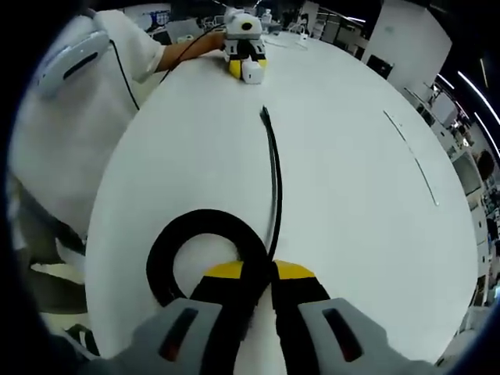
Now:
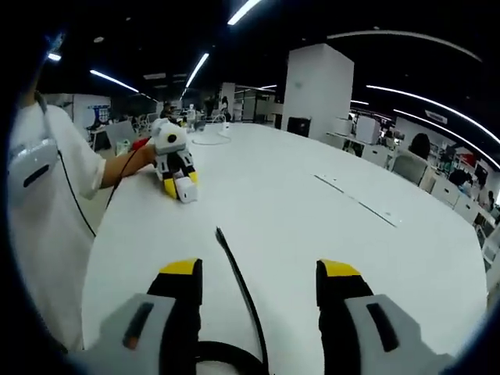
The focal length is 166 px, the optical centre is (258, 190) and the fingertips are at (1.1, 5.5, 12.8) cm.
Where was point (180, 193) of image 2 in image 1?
[245, 74]
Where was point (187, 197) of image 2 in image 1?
[252, 78]
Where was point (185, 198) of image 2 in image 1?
[249, 79]
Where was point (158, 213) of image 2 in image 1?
[216, 88]
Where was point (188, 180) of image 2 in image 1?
[256, 64]
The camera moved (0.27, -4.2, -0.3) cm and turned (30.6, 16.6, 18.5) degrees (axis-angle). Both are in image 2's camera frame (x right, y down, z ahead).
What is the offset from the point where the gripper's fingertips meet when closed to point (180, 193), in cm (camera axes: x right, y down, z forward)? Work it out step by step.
Match in image 1: (245, 74)
Lens distortion: too large to triangulate
Depth by eye: about 30.1 cm
Right of the camera: about -15.3 cm
Down from the camera: about 0.6 cm
Offset = (right, down, depth) - fingertips = (-15.3, 0.6, 30.1) - (1.1, 5.5, 12.8) = (-16.4, -4.9, 17.3) cm
Is that point where the fingertips would close? no
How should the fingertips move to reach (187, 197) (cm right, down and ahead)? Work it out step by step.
Match in image 1: (252, 78)
Lens distortion: too large to triangulate
Depth by eye: about 30.6 cm
Right of the camera: about -13.9 cm
Down from the camera: about 1.4 cm
Offset = (right, down, depth) - fingertips = (-13.9, 1.4, 30.6) - (1.1, 5.5, 12.8) = (-15.0, -4.1, 17.8) cm
Is that point where the fingertips would close? no
